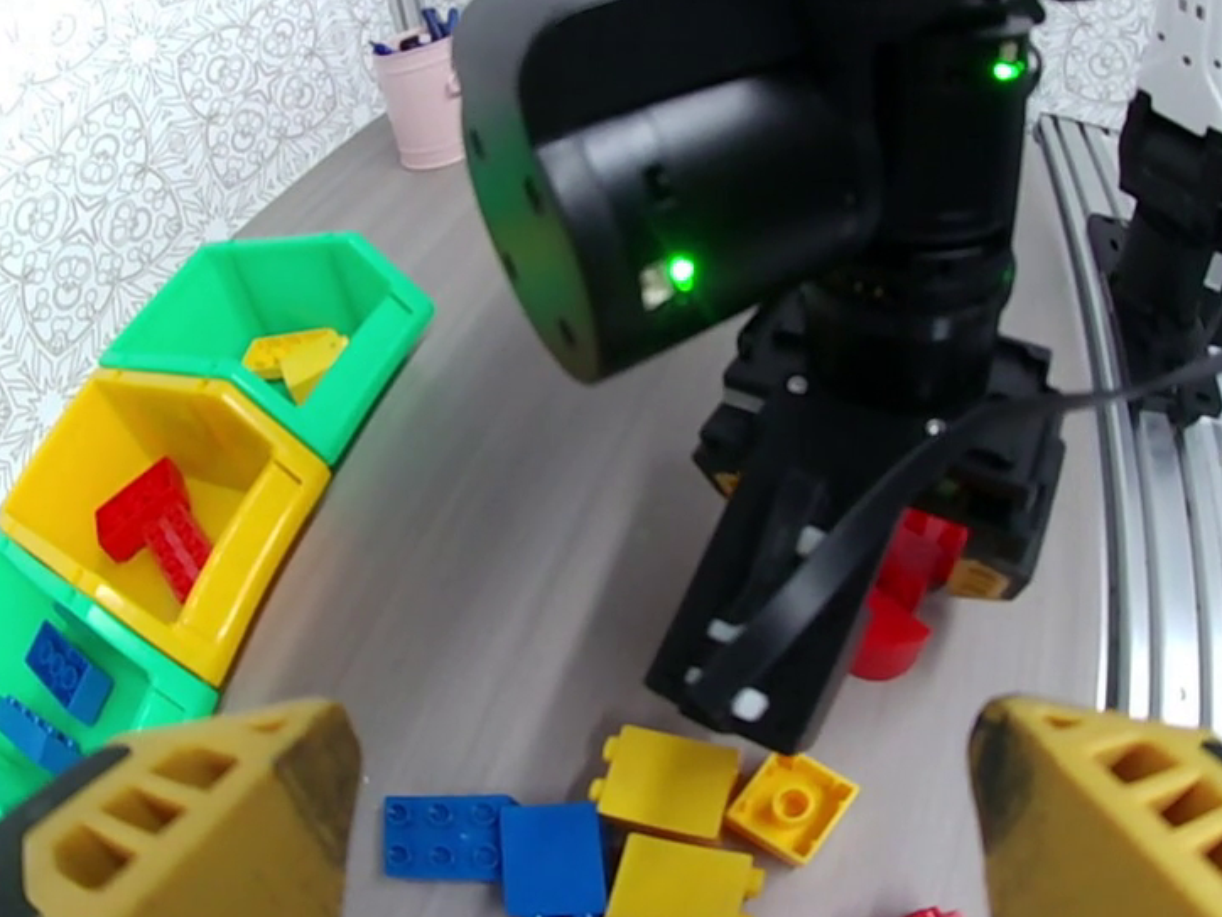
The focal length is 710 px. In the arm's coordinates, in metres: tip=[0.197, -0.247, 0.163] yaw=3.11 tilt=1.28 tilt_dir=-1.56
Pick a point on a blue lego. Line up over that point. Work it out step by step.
Blue lego: at (439, 836)
Going straight down, the gripper lands at: (700, 870)
Offset right in the image ≈ -0.089 m
Offset up in the image ≈ 0.011 m
Image right, in the arm's axes = (cos(yaw), sin(yaw)) = (cos(3.11), sin(3.11)) = (-1.000, 0.032)
Image up, in the arm's axes = (-sin(yaw), cos(yaw)) = (-0.032, -1.000)
Move = offset right · image right + offset up · image up = -0.089 · (-1.000, 0.032) + 0.011 · (-0.032, -1.000) = (0.089, -0.014) m
Target = tip + move = (0.197, -0.247) + (0.089, -0.014) = (0.286, -0.261) m
Distance to move = √(0.089² + (-0.014)²) = 0.090 m
Already lined up (within 0.02 m)? 0.090 ≥ 0.02, so no
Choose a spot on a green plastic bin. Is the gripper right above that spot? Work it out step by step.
Green plastic bin: at (238, 291)
Going straight down, the gripper lands at: (700, 870)
Offset right in the image ≈ -0.288 m
Offset up in the image ≈ 0.318 m
Image right, in the arm's axes = (cos(yaw), sin(yaw)) = (cos(3.11), sin(3.11)) = (-1.000, 0.032)
Image up, in the arm's axes = (-sin(yaw), cos(yaw)) = (-0.032, -1.000)
Move = offset right · image right + offset up · image up = -0.288 · (-1.000, 0.032) + 0.318 · (-0.032, -1.000) = (0.278, -0.327) m
Target = tip + move = (0.197, -0.247) + (0.278, -0.327) = (0.475, -0.574) m
Distance to move = √(0.278² + (-0.327)²) = 0.429 m
Lined up (within 0.02 m)? 0.429 ≥ 0.02, so no
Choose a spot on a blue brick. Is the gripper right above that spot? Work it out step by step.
Blue brick: at (83, 679)
Going straight down, the gripper lands at: (700, 870)
Offset right in the image ≈ -0.295 m
Offset up in the image ≈ 0.046 m
Image right, in the arm's axes = (cos(yaw), sin(yaw)) = (cos(3.11), sin(3.11)) = (-1.000, 0.032)
Image up, in the arm's axes = (-sin(yaw), cos(yaw)) = (-0.032, -1.000)
Move = offset right · image right + offset up · image up = -0.295 · (-1.000, 0.032) + 0.046 · (-0.032, -1.000) = (0.294, -0.055) m
Target = tip + move = (0.197, -0.247) + (0.294, -0.055) = (0.491, -0.302) m
Distance to move = √(0.294² + (-0.055)²) = 0.299 m
Lined up (within 0.02 m)? 0.299 ≥ 0.02, so no
